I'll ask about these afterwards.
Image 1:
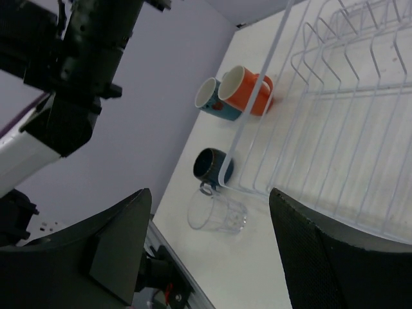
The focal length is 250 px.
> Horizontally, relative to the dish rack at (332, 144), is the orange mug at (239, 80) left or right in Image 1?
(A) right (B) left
(B) left
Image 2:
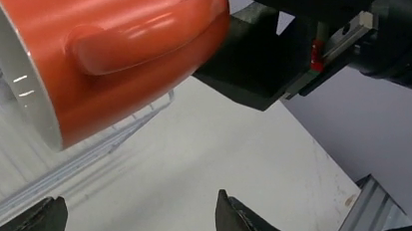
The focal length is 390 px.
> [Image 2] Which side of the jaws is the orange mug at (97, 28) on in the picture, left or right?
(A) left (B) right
(A) left
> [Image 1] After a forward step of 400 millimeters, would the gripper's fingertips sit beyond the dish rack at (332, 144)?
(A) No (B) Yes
(B) Yes
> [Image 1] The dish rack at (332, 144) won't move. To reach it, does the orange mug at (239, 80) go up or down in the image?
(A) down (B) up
(A) down
